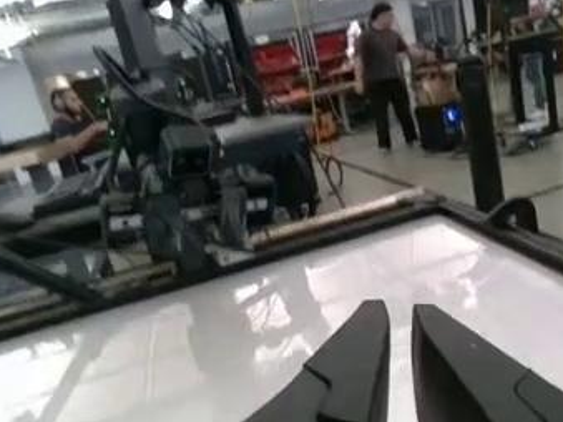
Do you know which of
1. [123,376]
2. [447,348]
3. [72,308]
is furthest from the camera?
[72,308]

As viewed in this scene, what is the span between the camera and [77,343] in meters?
0.620

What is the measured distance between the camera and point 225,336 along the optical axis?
544mm

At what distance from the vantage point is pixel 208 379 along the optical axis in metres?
0.477

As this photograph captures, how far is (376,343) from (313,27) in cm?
432.5

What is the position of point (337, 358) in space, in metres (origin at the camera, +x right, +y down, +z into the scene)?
(0.008, 0.021, 0.077)

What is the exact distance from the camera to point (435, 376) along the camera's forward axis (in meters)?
0.085

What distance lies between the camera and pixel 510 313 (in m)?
0.443

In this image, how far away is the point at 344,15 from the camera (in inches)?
164.98

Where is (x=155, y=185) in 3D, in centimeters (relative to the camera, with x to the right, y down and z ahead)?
(-13.3, -2.7, 60.5)

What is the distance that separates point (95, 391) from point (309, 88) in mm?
3770

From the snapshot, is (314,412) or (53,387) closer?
(314,412)

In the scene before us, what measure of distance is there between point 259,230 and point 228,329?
237 mm

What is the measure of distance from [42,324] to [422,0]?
4.165 meters

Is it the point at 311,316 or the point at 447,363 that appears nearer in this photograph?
the point at 447,363

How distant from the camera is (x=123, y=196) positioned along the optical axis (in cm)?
60.1

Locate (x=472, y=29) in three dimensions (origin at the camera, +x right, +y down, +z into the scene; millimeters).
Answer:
(1477, -1407, 4055)

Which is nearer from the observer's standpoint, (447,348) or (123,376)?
(447,348)

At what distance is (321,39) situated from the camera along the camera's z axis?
4.148 meters

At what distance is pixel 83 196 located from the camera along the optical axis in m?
1.158

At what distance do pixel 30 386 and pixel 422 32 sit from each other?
13.443 ft

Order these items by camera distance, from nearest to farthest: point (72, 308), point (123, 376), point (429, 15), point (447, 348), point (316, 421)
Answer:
point (316, 421), point (447, 348), point (123, 376), point (72, 308), point (429, 15)

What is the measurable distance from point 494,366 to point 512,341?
14.86 inches
